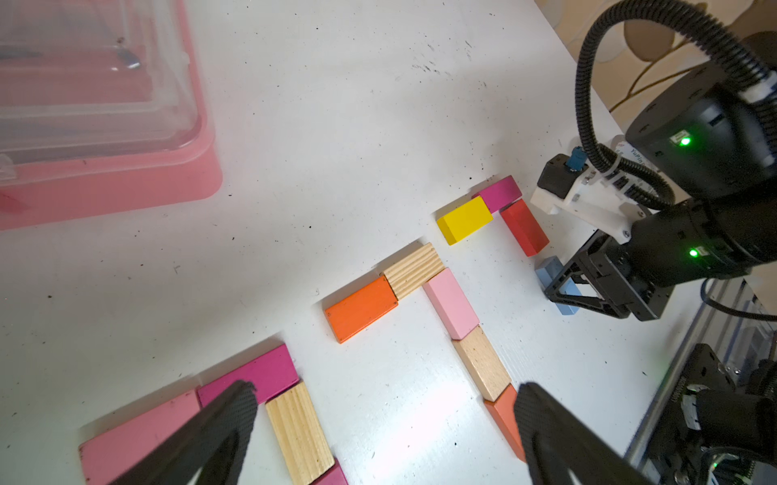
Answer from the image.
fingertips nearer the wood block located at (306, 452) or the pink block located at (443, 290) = the wood block
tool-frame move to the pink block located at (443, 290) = 5.4 cm right / 6.9 cm down / 15.1 cm forward
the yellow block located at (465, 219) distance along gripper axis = 21.0 cm
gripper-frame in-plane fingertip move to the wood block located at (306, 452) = 5.8 cm left / 12.3 cm down
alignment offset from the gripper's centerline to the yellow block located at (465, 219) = 8.5 cm right / 2.4 cm down
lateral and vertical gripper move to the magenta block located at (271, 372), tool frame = 8.5 cm left / 8.1 cm down
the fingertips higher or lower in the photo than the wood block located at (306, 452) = higher
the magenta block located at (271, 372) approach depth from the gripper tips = 7.4 cm
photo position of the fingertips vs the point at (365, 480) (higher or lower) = higher
